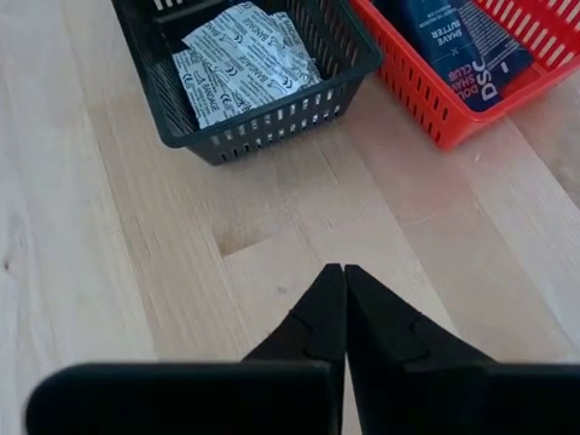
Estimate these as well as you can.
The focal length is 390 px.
Estimate the distance from the camera to point (570, 204). (in millimeters)
Answer:
206 mm
Are the camera and point (527, 111) less than 130 mm apart?
Answer:
no
What is the distance between the camera and point (314, 53) in millimeters?
Answer:
249 mm
